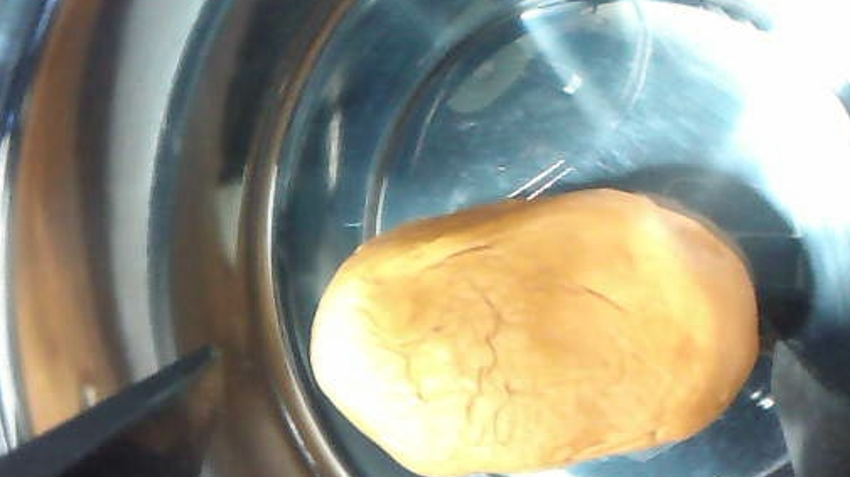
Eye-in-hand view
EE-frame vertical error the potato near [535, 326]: Up by 0.003m.
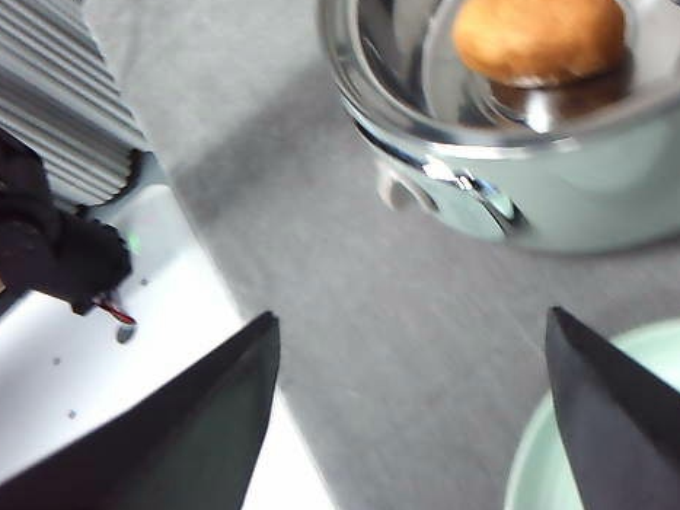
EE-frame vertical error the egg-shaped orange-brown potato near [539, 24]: Up by 0.023m.
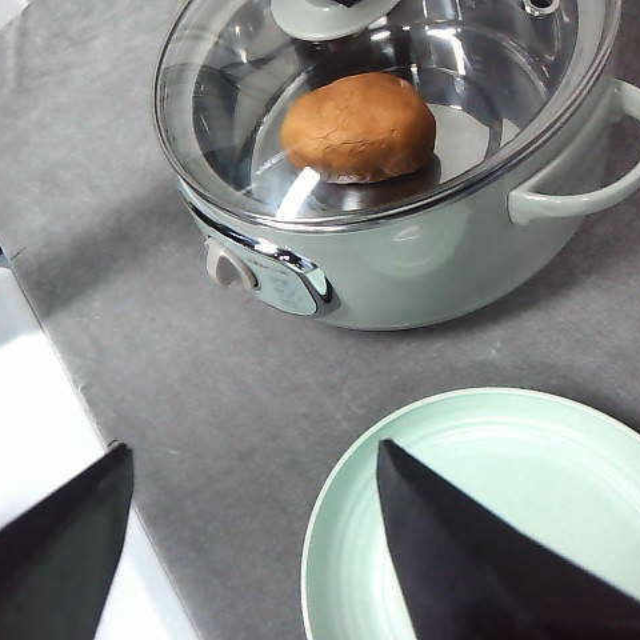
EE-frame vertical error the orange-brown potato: Up by 0.049m.
